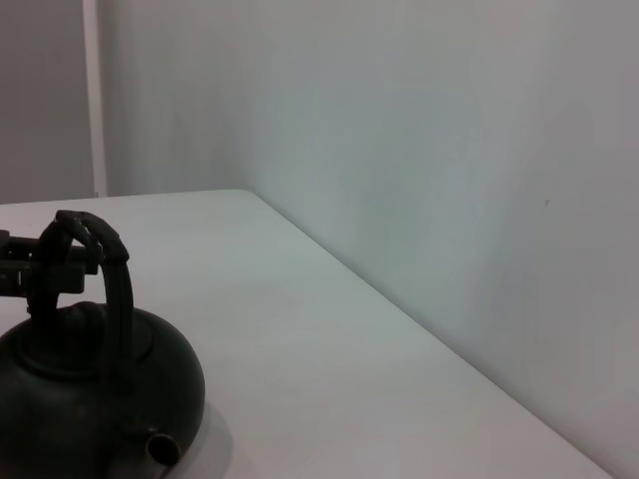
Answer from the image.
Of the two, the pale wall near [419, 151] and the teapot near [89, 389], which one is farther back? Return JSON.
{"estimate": "pale wall"}

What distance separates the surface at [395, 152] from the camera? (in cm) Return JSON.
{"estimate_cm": 54.2}

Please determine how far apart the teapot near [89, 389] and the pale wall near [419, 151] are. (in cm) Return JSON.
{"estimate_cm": 32.4}

